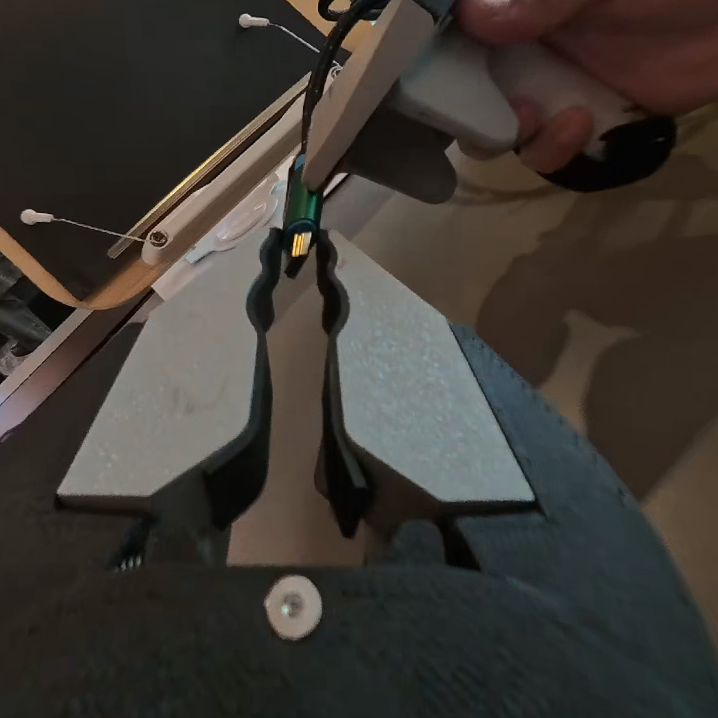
Q: camera to the green-shelled HDMI plug at (301, 215) distance pls
A: Looks like 13 centimetres.
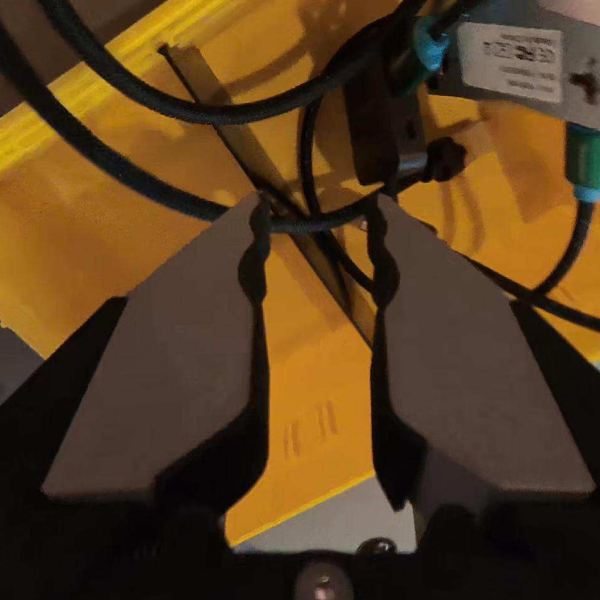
Q: camera to the point at (127, 146) distance pls
A: Looks like 26 centimetres.
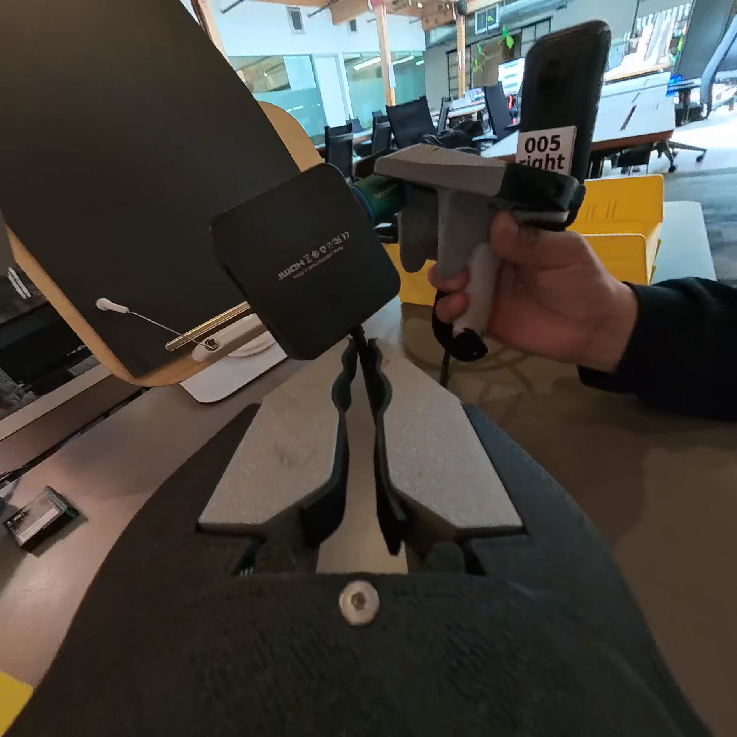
Q: camera to the small dark battery pack at (40, 521) distance pls
A: Looks like 28 centimetres.
